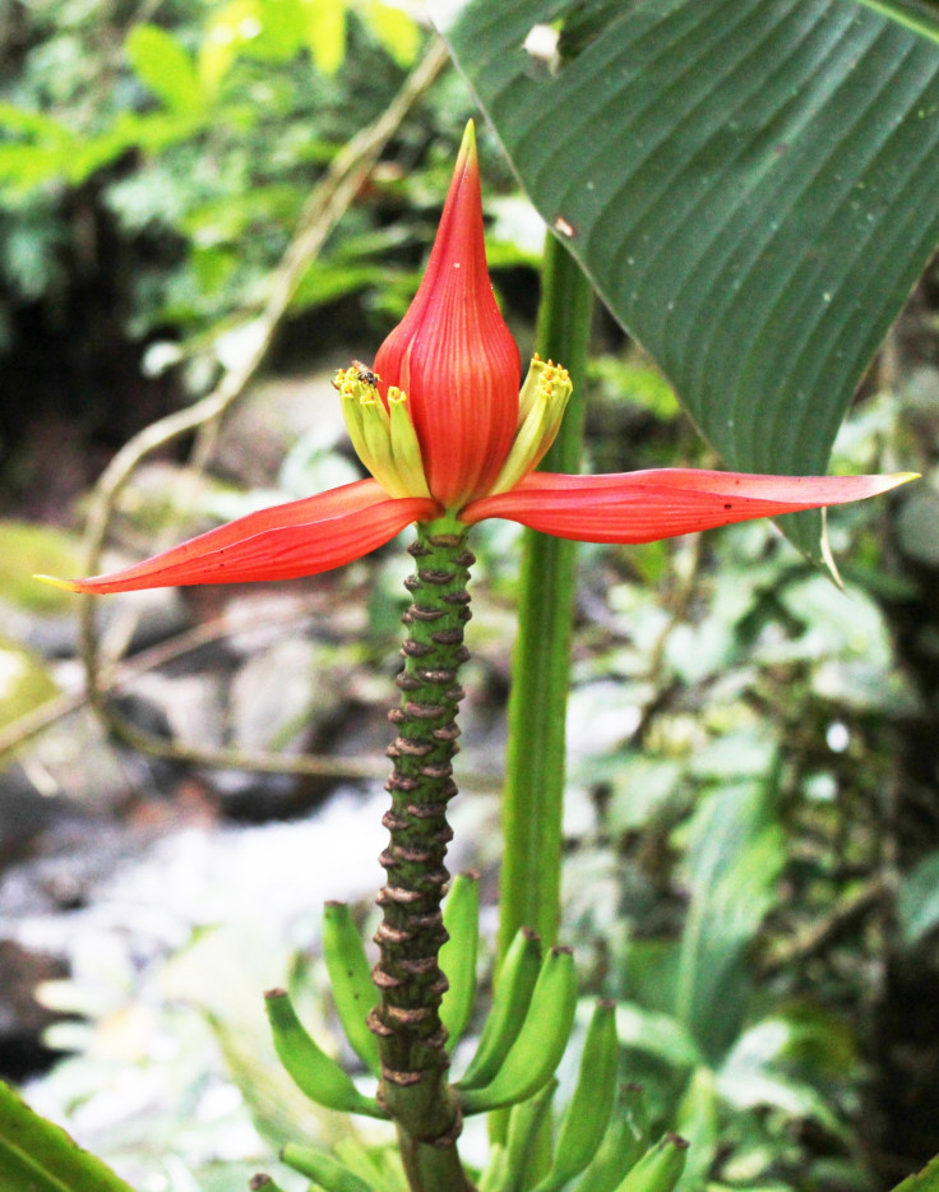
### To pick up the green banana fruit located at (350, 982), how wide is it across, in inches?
0.6 inches, roughly.

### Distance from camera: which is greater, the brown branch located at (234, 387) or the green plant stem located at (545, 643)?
The brown branch is further.

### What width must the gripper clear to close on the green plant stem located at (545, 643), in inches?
0.8 inches, roughly.

